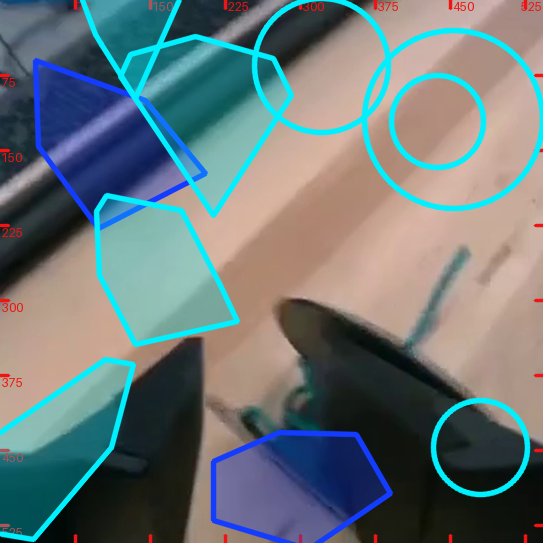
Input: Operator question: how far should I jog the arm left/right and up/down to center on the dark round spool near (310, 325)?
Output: right by 1.1 cm; up by 0.8 cm
